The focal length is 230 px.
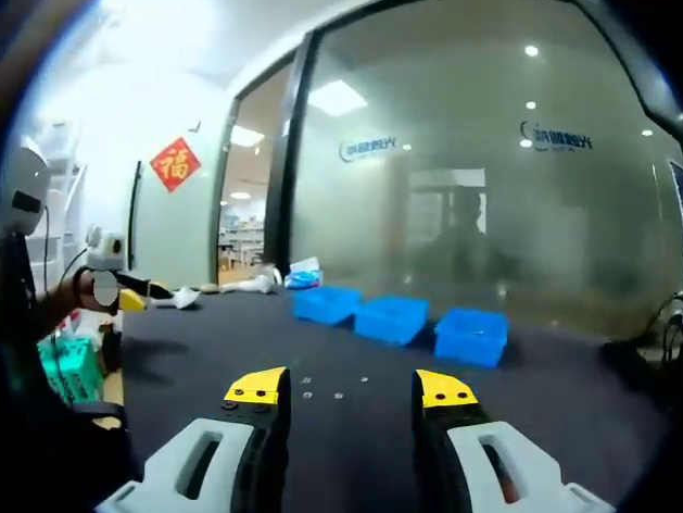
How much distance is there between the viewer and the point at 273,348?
346 mm

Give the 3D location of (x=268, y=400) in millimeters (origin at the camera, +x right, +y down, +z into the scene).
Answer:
(-29, 56, 74)

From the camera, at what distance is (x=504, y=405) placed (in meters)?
0.176

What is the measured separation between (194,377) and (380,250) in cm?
62.5

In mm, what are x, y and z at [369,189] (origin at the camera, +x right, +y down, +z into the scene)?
(94, -226, 750)

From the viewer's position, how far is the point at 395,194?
69.1 centimetres

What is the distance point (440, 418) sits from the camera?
59 mm

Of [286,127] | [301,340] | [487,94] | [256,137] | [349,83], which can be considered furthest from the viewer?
[256,137]

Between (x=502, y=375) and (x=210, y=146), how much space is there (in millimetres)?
2092

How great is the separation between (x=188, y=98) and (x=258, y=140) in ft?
2.930

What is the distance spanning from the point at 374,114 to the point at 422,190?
0.365m

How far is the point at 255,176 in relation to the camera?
1332mm

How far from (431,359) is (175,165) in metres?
1.919

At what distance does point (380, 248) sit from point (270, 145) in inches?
39.18

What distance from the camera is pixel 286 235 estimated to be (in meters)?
1.025

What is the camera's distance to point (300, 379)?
0.860 ft

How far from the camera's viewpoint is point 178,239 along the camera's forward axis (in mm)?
1412

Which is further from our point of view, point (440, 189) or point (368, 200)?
point (368, 200)

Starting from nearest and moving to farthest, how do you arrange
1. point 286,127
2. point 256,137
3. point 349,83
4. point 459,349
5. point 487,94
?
point 459,349 → point 487,94 → point 349,83 → point 286,127 → point 256,137

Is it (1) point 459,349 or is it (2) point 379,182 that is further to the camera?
(2) point 379,182

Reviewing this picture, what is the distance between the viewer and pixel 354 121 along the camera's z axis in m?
0.783

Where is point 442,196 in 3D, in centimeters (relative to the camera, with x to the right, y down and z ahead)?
(28.6, -17.4, 59.5)

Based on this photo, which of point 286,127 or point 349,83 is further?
point 286,127
